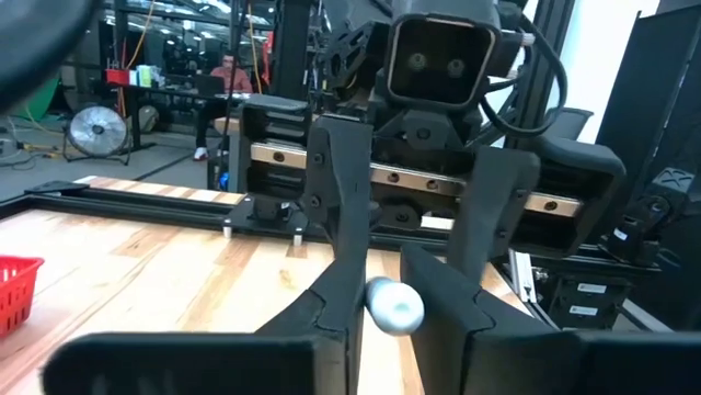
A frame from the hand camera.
[INFO] farthest of the surface at (x=483, y=222) and the surface at (x=105, y=264): the surface at (x=105, y=264)
[INFO] farthest of the surface at (x=131, y=61) and the surface at (x=31, y=213): the surface at (x=131, y=61)
[INFO] farthest of the surface at (x=198, y=87) and the surface at (x=386, y=158): the surface at (x=198, y=87)
[INFO] sensor-to-surface at (x=236, y=302) distance: 39 cm
